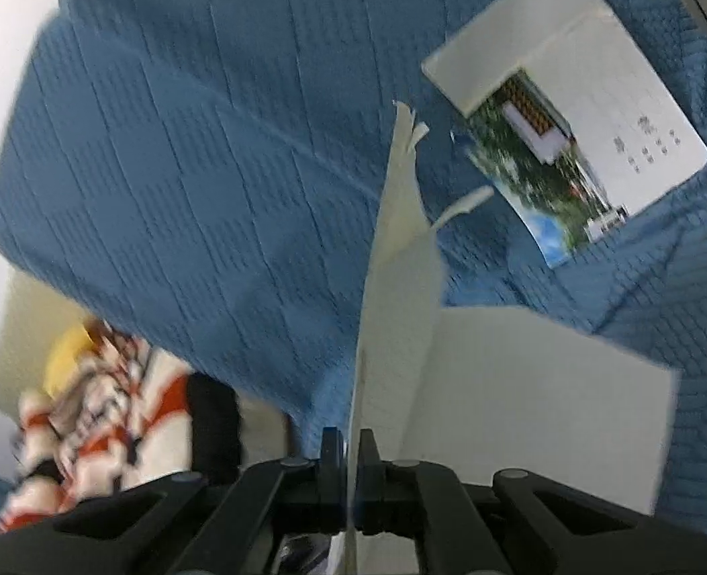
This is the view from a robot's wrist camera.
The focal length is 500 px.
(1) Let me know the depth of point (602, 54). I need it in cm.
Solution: 34.6 centimeters.
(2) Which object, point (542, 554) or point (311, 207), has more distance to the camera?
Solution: Point (311, 207).
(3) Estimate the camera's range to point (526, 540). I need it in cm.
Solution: 6.8 centimeters.
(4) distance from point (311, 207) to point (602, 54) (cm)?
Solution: 30.3 centimeters.
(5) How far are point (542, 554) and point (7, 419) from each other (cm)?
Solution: 280.6 centimeters.
